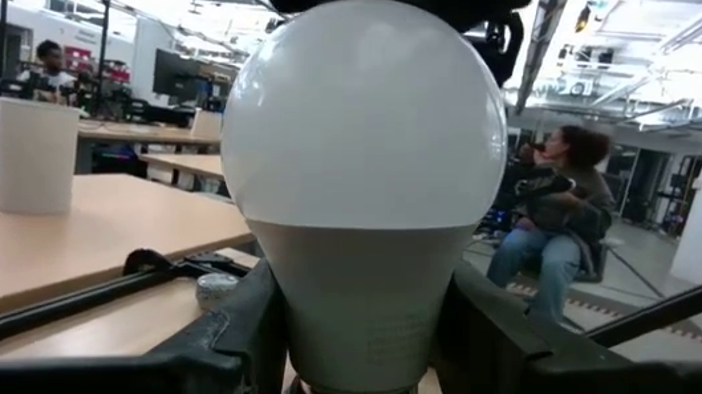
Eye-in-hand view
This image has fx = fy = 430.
**Please check if the bulb located at (364, 133)'s width goes beyond 2 cm. Return JSON.**
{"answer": true}

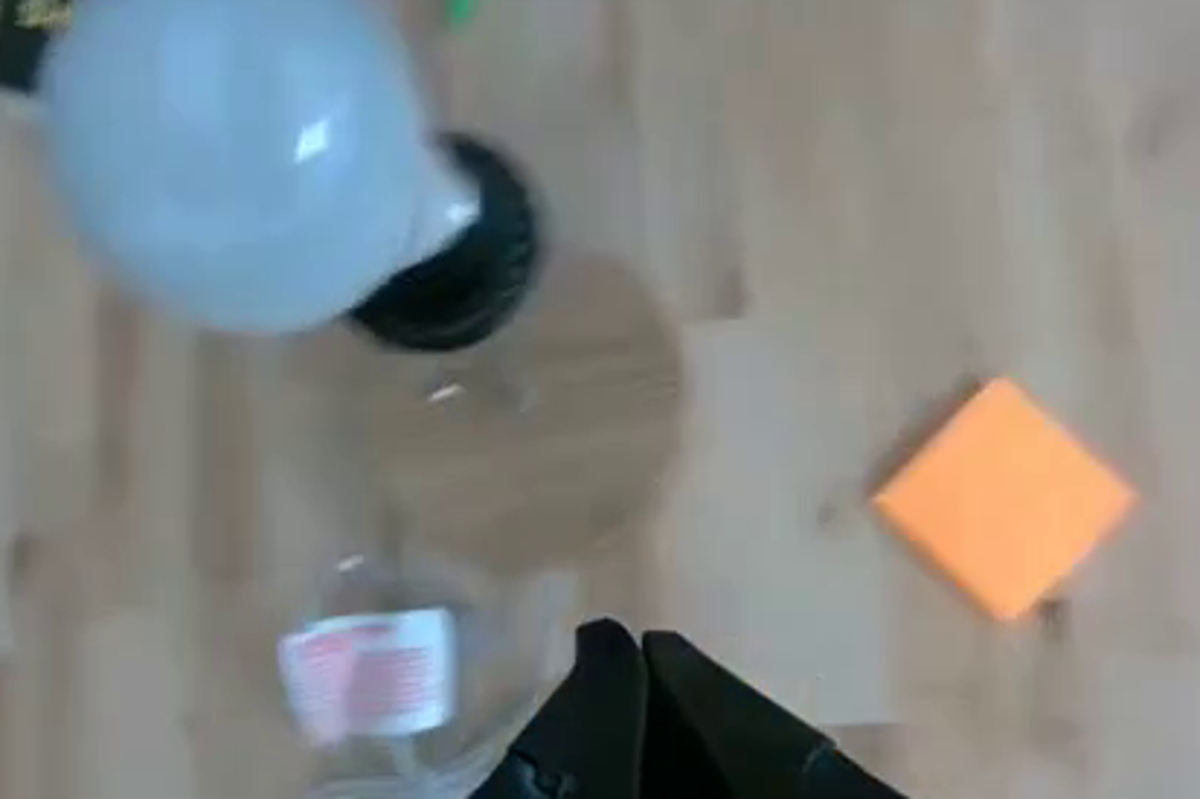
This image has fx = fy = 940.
**Please check if the orange square paper note located at (1006, 504)'s width goes beyond 10 cm. Return JSON.**
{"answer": false}

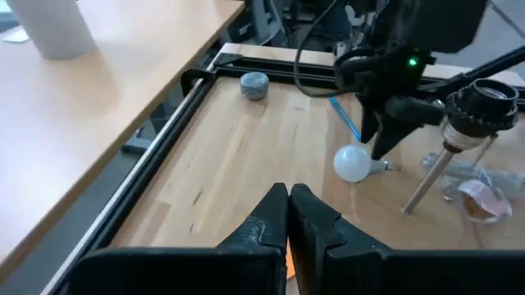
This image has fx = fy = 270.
**Please check if the white lightbulb located at (353, 160)'s width goes beyond 8 cm. Return JSON.**
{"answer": false}

